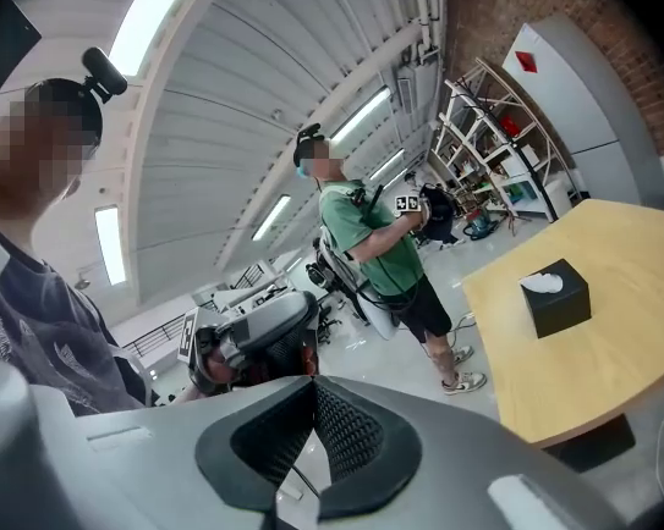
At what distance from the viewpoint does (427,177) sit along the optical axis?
5859 mm

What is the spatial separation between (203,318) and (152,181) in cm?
219.9

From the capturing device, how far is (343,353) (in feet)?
8.598

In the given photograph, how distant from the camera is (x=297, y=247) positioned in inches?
208.06

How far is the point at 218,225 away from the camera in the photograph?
2.795 m

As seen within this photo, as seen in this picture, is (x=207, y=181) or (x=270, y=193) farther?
(x=270, y=193)

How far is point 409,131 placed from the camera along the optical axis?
14.679 ft

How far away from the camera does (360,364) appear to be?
6.748 ft

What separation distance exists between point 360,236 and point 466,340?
141.5 cm

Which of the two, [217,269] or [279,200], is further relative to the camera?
[217,269]

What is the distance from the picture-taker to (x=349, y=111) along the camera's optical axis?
251.5 cm

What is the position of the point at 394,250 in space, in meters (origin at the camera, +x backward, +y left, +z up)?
(-0.821, -0.279, 0.065)

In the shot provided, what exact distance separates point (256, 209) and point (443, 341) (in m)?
3.140

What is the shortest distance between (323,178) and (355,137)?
325.9 centimetres

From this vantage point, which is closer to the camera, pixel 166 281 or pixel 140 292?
pixel 140 292

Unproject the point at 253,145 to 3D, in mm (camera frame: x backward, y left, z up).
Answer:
(-1994, 930, 1502)

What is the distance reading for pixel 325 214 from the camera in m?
0.788

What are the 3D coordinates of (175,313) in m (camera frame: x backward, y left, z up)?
(-5.902, 6.369, -1.884)

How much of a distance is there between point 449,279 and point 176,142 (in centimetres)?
365.3

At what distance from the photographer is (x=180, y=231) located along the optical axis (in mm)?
2182

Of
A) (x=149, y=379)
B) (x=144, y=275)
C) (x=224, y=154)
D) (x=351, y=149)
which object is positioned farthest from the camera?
(x=149, y=379)

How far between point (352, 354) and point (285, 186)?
3.044 meters

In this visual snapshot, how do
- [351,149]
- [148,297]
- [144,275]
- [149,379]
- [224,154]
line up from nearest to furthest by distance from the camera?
1. [224,154]
2. [144,275]
3. [148,297]
4. [351,149]
5. [149,379]
